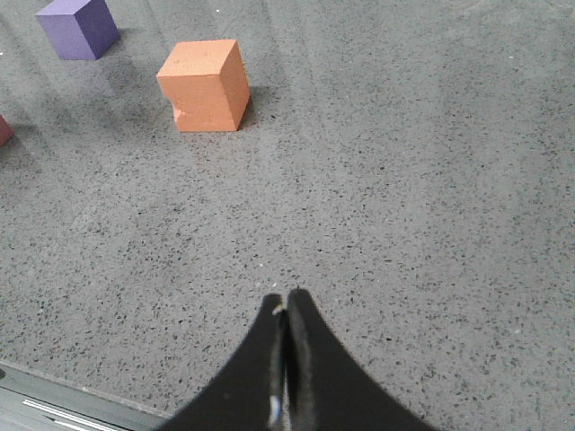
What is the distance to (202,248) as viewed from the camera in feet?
1.08

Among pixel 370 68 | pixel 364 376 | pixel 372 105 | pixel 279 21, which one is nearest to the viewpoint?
pixel 364 376

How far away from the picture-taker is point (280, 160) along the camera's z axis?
382 millimetres

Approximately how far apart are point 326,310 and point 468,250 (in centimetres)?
10.2

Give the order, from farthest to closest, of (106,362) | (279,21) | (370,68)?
(279,21) → (370,68) → (106,362)

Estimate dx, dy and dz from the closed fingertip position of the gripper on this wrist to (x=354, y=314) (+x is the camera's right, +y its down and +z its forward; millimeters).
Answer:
(40, 36, 157)

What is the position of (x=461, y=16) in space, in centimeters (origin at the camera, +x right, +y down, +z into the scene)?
(19.8, -21.2, 50.1)

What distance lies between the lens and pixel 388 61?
462 mm

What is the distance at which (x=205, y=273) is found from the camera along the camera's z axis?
12.31 inches

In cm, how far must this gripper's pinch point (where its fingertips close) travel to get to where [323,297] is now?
17.2

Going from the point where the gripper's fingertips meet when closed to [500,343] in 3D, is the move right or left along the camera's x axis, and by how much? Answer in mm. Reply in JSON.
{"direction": "right", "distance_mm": 117}

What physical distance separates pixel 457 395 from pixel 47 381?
0.798 ft

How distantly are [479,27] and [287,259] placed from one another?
1.156 feet

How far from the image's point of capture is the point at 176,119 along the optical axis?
0.42 m

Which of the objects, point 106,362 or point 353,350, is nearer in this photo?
point 353,350

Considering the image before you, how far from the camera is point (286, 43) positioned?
0.52 metres

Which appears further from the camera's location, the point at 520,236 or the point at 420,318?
the point at 520,236

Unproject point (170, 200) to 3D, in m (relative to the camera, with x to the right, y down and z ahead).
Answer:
(-0.095, -0.004, 0.369)

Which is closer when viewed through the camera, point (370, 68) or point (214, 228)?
point (214, 228)

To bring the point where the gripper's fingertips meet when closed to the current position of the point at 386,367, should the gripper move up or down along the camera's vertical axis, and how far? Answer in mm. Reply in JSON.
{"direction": "down", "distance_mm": 59}

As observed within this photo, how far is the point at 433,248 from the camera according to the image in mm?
297

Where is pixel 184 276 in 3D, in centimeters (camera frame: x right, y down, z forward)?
(-7.1, 5.0, 31.4)

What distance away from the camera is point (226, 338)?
0.904 feet

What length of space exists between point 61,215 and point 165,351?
17.4 cm

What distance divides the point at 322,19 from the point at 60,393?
0.48 meters

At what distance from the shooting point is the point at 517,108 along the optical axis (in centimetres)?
38.0

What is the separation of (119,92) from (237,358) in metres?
0.48
